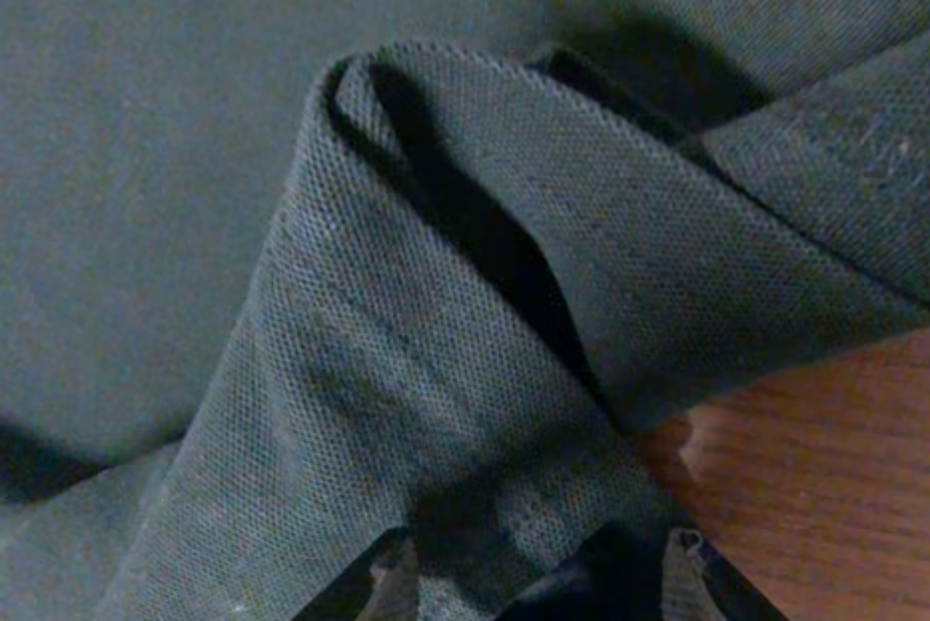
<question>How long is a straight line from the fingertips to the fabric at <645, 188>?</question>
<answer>2.3 in</answer>
